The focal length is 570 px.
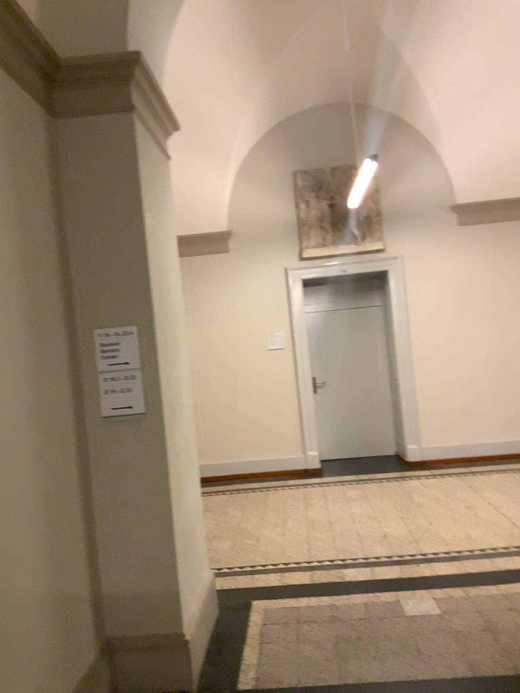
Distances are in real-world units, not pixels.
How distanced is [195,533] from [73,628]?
753 millimetres

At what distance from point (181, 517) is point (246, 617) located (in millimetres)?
857

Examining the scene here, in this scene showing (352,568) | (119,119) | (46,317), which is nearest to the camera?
(46,317)

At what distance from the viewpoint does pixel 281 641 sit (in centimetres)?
301

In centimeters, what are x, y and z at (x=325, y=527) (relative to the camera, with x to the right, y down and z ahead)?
(54, 153, 464)

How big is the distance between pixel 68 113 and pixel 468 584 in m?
3.46

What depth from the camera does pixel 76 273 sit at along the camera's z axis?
2.73 metres

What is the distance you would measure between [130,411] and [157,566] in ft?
2.49

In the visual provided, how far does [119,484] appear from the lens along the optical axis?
275 centimetres

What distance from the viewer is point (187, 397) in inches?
130

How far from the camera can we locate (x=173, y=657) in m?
2.69

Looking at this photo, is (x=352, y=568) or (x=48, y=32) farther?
(x=352, y=568)

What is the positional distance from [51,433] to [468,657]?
2.20 metres

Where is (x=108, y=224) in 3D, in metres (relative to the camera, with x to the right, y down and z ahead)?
(-0.73, -0.55, 2.78)

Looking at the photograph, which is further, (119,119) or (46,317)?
(119,119)

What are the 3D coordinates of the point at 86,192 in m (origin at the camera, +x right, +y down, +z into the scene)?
(-0.82, -0.70, 2.75)

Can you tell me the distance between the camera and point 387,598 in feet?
11.2

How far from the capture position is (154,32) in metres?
2.80

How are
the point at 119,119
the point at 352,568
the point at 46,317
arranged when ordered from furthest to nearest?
the point at 352,568, the point at 119,119, the point at 46,317

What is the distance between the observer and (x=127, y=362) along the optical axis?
2754 millimetres

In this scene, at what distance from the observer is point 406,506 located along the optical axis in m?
4.97

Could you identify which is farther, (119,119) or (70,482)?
(119,119)

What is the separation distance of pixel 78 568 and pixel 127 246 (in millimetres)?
1485
